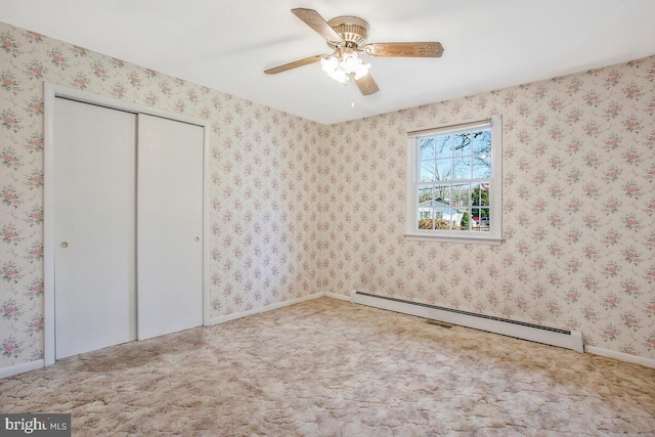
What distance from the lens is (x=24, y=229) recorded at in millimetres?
2400

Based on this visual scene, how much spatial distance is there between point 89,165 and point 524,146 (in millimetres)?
3813

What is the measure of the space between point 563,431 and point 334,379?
133cm

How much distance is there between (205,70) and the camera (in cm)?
301

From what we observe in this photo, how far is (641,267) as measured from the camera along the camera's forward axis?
2.66 m

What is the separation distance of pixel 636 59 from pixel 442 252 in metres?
2.25

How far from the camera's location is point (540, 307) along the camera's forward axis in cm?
312

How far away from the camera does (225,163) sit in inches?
142

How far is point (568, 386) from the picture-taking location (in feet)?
7.48

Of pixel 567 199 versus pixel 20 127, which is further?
pixel 567 199

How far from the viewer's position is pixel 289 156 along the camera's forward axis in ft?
14.1

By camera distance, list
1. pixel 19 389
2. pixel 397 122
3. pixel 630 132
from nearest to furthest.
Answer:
pixel 19 389, pixel 630 132, pixel 397 122

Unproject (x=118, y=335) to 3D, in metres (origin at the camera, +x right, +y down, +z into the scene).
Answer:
(-1.79, 1.00, 2.91)

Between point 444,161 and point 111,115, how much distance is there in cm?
331

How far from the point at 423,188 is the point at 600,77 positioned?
1826 mm

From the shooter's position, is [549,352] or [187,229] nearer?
[549,352]

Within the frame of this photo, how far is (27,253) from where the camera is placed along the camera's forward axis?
241cm

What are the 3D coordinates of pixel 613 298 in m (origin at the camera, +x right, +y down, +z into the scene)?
(2.33, 0.65, 2.77)

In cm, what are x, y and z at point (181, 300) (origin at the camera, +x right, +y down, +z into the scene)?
(-142, 79, 330)

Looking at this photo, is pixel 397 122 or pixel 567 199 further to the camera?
pixel 397 122

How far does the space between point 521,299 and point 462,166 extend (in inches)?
58.0

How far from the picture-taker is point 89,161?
2740mm

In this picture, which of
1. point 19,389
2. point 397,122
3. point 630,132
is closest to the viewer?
point 19,389
